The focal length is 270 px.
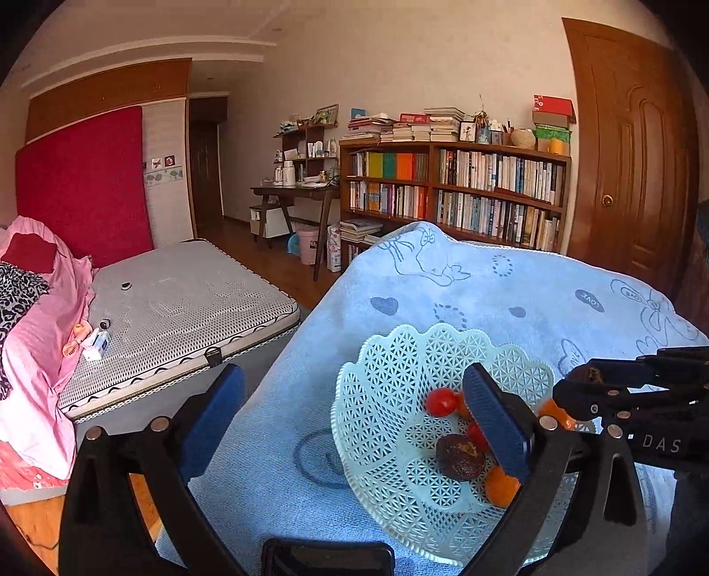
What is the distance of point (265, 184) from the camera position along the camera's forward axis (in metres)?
2.867

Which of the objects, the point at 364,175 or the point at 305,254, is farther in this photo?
the point at 305,254

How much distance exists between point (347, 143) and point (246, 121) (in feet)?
8.931

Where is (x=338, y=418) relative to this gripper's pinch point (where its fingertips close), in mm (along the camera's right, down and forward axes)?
(-7, 34, 5)

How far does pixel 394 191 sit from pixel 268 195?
159.1cm

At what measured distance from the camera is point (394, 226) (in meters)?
1.953

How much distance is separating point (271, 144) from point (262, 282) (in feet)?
8.530

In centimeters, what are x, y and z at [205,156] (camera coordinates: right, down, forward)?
(-289.2, -265.5, 438.3)

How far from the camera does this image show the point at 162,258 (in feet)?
5.352

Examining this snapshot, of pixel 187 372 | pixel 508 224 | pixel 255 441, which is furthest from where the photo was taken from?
pixel 508 224

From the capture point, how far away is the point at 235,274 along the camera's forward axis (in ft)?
4.562

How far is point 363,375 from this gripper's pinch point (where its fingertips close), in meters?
0.065

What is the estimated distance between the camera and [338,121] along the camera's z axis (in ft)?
6.968

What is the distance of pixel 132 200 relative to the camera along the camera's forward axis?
82.23 inches

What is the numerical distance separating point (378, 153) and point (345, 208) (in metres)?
0.514

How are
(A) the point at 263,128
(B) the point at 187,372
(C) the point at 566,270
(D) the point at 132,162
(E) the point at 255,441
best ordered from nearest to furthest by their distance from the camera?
1. (E) the point at 255,441
2. (C) the point at 566,270
3. (B) the point at 187,372
4. (D) the point at 132,162
5. (A) the point at 263,128

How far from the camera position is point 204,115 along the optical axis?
3.675 meters

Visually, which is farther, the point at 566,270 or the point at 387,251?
the point at 566,270

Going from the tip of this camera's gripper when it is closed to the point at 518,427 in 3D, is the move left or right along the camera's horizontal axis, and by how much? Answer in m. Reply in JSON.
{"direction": "right", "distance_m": 0.052}

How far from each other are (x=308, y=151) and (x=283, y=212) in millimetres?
907

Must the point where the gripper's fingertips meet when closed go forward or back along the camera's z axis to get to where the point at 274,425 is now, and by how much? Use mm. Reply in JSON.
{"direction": "forward", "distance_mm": 34}

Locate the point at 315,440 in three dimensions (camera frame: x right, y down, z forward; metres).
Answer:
(-0.024, 0.099, 0.160)

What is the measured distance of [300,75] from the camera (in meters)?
2.279

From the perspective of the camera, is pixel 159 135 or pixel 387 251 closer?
pixel 387 251

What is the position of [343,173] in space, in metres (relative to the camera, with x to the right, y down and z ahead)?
(-0.063, -0.912, 2.003)

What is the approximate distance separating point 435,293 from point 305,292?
1.729 meters

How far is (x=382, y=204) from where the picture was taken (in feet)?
6.219
